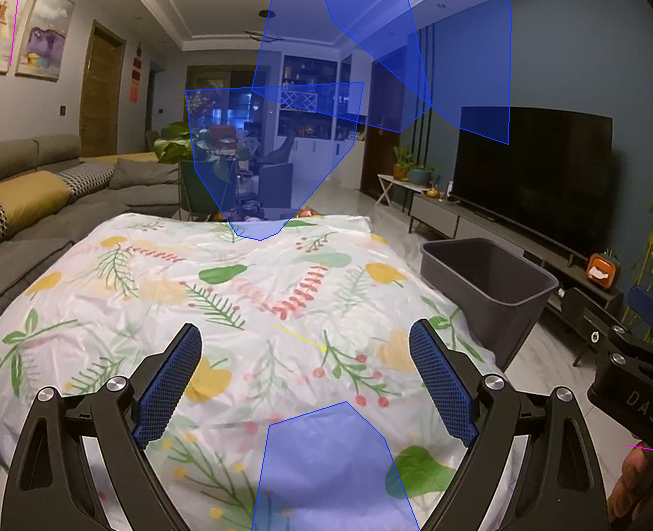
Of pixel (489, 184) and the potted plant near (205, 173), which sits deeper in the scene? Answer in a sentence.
Pixel (489, 184) sits farther back.
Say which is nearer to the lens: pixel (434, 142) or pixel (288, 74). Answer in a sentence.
Pixel (434, 142) is in front.
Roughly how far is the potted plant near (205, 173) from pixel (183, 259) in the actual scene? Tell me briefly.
About 0.33 m, straight-line.
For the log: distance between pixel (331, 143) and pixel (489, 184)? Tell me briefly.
Close to 3.52 m.
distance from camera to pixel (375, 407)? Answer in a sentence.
I'd say 0.26 m.
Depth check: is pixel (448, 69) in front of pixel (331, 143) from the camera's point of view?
yes
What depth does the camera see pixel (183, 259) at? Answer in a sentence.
It's 0.46 m away.
